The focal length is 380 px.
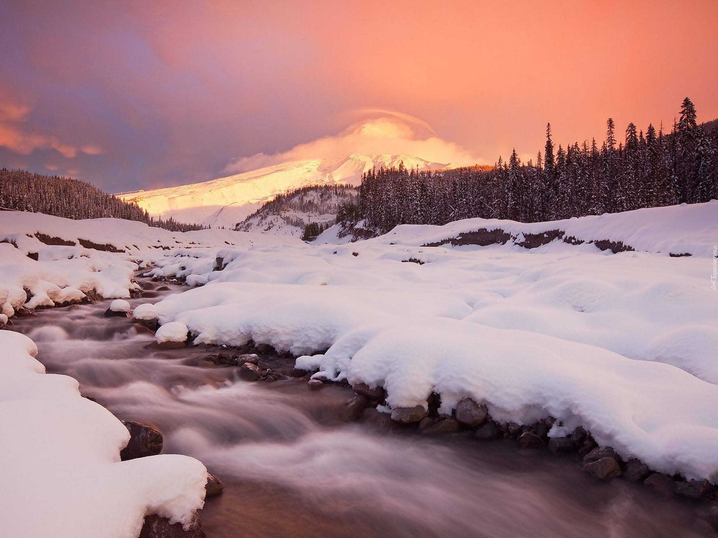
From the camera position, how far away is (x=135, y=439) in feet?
17.2

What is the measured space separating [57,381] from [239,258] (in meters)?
20.1

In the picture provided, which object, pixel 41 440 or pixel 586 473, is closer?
pixel 41 440

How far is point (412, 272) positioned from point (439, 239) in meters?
28.6

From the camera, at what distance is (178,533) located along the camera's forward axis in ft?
11.7

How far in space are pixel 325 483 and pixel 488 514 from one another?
228 cm

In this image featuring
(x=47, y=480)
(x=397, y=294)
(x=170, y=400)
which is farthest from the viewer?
(x=397, y=294)

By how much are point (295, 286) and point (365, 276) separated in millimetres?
3899

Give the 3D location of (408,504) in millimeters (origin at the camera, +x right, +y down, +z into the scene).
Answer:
(675, 3191, 5133)

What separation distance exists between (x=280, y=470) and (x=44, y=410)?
3.24 m

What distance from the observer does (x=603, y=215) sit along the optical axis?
31.2 metres

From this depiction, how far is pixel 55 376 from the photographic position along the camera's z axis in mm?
6035

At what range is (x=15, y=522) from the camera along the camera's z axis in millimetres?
2746

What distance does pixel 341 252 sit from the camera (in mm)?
39188

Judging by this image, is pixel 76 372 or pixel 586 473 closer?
pixel 586 473

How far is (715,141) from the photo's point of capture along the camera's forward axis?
56031mm

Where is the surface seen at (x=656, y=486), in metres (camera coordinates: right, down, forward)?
(3.80, 2.79, 4.85)

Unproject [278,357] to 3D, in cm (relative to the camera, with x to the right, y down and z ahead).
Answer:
(-221, 243, 1045)

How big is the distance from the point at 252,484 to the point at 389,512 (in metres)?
2.00

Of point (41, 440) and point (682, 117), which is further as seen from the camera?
point (682, 117)

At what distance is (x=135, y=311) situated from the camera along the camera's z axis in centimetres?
1362

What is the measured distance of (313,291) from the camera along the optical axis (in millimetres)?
13438

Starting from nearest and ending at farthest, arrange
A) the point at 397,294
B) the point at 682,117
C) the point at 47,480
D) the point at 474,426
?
the point at 47,480, the point at 474,426, the point at 397,294, the point at 682,117
